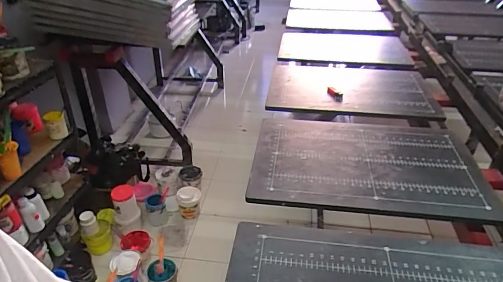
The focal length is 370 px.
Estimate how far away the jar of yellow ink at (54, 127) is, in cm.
159.0
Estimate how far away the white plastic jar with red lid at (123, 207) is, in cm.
180.1
